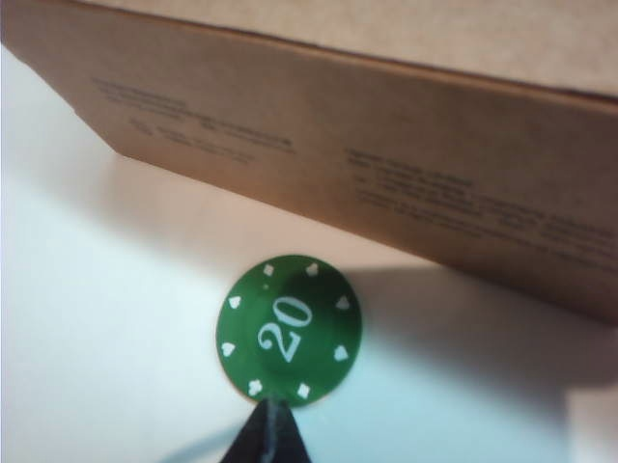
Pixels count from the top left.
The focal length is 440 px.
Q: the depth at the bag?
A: Not in frame.
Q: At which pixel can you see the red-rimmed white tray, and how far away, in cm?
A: Not in frame.
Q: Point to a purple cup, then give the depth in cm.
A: Can't see any purple cup.
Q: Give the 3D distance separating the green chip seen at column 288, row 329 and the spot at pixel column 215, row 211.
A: About 4.4 centimeters.
